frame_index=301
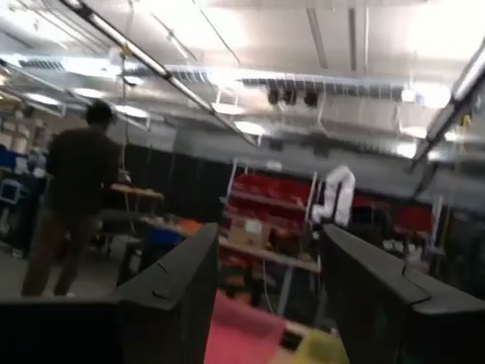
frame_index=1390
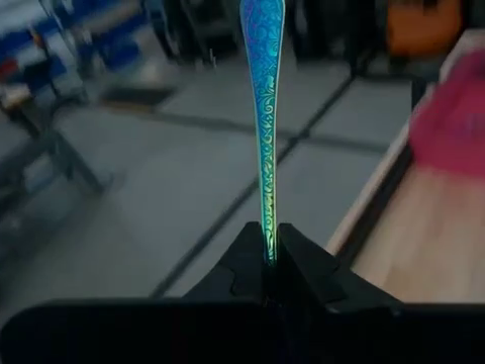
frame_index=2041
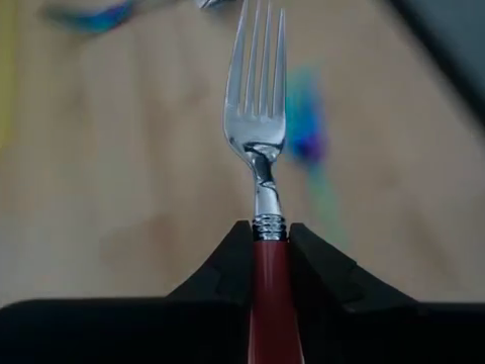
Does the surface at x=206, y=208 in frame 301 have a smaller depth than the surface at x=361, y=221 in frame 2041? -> no
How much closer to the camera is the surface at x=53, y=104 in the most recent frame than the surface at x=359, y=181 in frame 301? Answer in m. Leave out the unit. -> 4.12
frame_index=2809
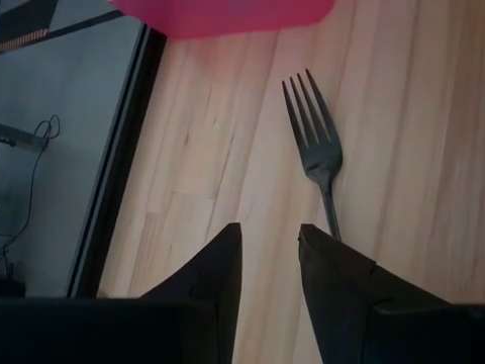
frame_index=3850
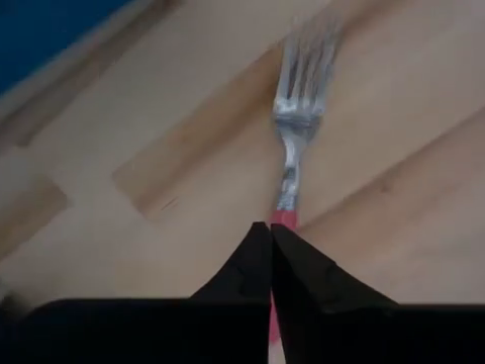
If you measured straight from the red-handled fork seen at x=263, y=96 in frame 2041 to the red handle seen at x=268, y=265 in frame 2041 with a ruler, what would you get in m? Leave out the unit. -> 0.06
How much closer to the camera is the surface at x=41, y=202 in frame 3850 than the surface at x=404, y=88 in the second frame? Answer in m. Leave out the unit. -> 1.93
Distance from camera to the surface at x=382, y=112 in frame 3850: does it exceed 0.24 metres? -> no
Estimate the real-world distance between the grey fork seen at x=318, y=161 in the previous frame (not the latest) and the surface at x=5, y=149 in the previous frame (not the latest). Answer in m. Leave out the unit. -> 3.16
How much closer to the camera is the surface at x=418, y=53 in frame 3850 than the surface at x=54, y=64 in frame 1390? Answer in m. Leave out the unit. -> 4.35
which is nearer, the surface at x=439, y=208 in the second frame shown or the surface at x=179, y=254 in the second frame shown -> surface at x=439, y=208 in the second frame shown
